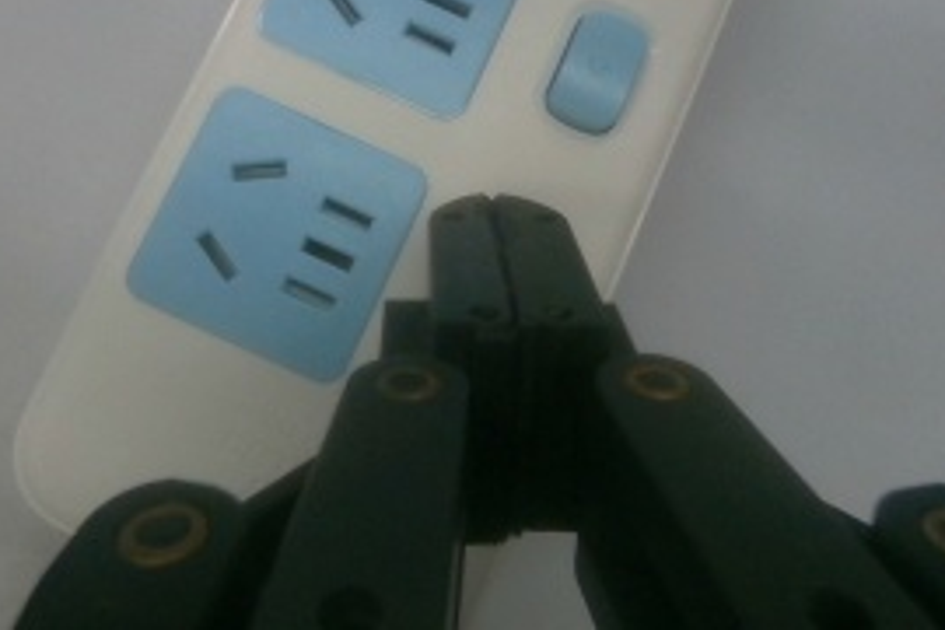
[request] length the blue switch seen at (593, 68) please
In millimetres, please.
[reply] 17 millimetres
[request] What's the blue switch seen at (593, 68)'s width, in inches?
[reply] 0.4 inches
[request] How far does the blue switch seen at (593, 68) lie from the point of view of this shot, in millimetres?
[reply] 109 millimetres
